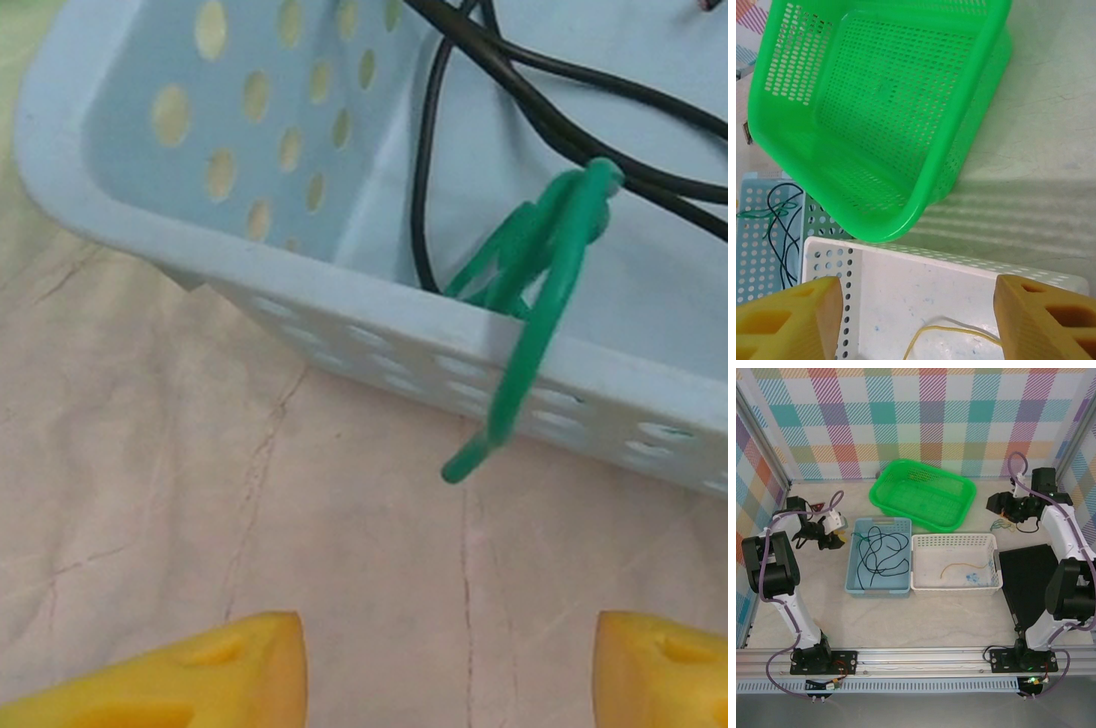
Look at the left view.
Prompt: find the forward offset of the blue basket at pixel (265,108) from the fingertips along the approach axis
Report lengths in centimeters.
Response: 7.1 centimeters

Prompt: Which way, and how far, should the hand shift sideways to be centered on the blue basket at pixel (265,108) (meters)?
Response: left: 0.031 meters

